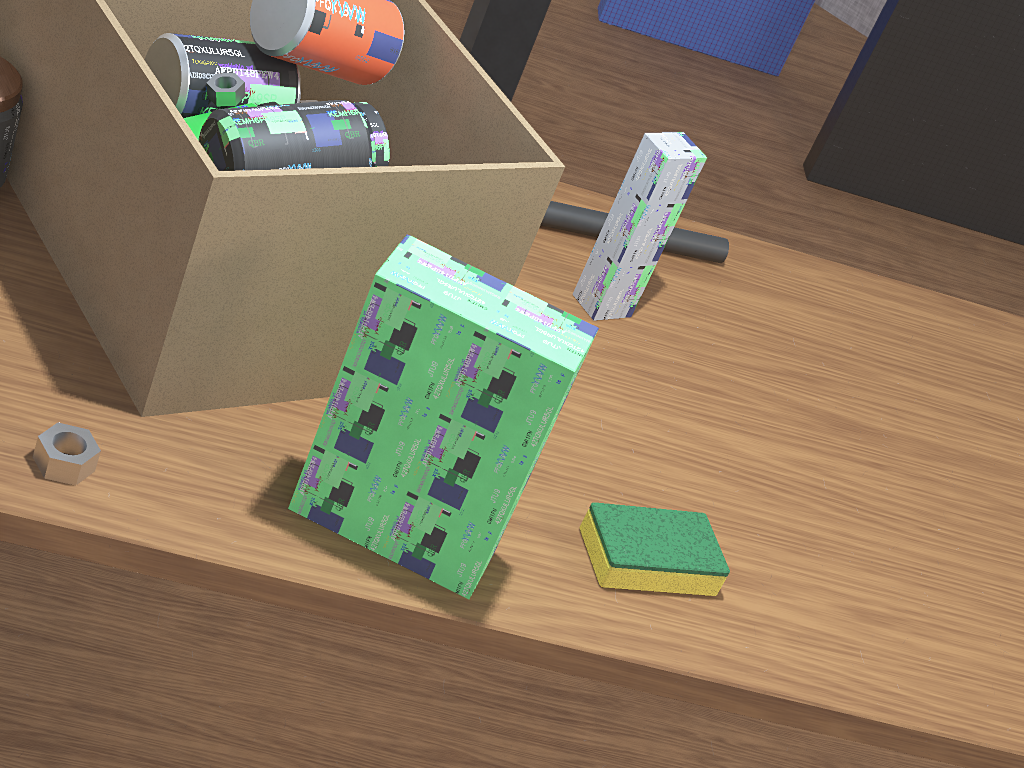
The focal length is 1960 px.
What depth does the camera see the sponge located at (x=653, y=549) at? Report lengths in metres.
It's about 1.50 m away.
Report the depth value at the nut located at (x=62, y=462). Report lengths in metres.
About 1.36 m.
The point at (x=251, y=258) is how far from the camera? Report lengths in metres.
1.40 m or so.
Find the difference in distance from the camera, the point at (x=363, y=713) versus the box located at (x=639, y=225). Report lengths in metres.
By about 0.89 m.
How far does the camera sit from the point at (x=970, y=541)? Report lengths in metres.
1.70 m, roughly.
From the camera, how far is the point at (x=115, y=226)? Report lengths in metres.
1.47 m or so.
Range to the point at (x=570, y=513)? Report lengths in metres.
I'd say 1.54 m.
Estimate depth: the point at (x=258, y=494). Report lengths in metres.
I'd estimate 1.44 m.
